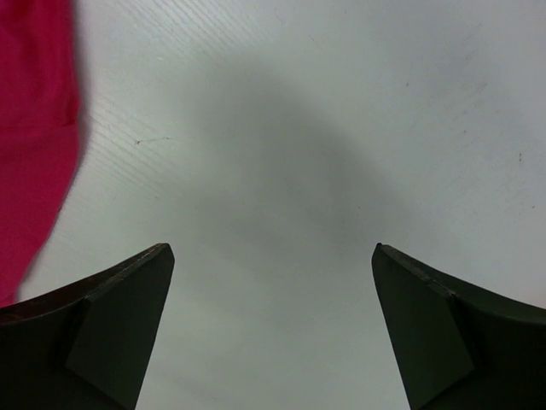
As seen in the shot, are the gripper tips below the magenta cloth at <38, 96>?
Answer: Yes.
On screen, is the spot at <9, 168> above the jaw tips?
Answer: Yes.
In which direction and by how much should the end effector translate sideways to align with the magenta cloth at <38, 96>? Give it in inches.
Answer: Something like 4.9 in left.
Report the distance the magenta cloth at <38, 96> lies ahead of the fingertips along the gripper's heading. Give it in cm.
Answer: Around 7.8 cm to go.
